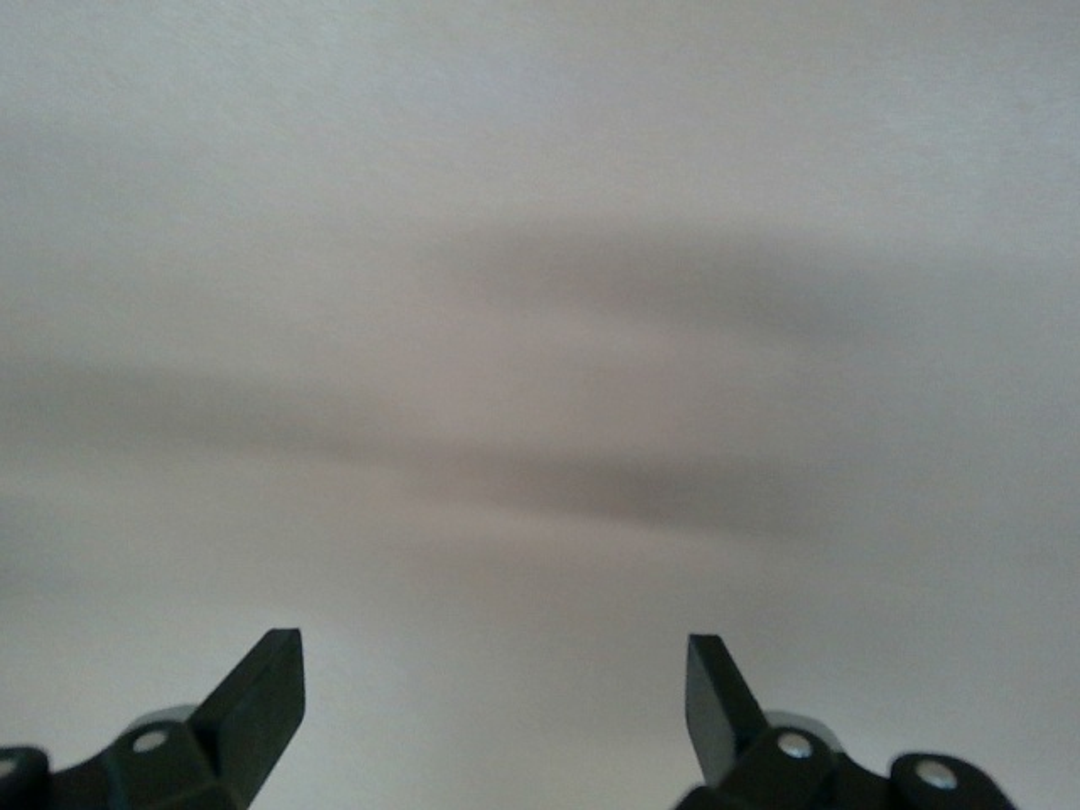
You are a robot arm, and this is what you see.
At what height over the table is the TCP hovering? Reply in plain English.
The tool tip's height over the table is 14.3 centimeters.
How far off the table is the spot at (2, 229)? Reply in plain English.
Relative to the table, the height of the spot at (2, 229) is 0.0 centimeters.
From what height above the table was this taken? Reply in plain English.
The lens's height over the table is 27.3 centimeters.
